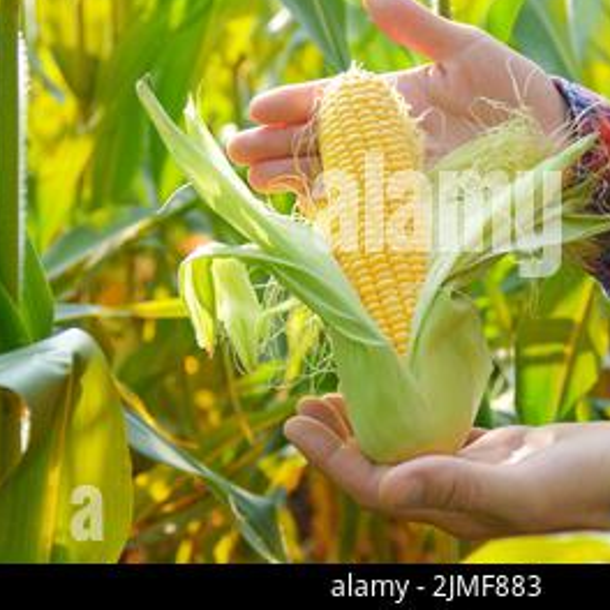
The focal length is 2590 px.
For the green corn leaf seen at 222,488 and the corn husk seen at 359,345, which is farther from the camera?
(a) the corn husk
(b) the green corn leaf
b
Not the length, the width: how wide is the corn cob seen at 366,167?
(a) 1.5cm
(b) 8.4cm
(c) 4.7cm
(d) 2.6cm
c
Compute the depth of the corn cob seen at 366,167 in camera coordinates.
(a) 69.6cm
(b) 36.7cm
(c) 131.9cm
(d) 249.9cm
c
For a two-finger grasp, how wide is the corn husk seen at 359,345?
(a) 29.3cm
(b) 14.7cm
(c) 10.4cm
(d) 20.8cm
d
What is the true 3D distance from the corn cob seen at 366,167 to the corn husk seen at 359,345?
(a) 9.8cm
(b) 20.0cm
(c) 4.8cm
a
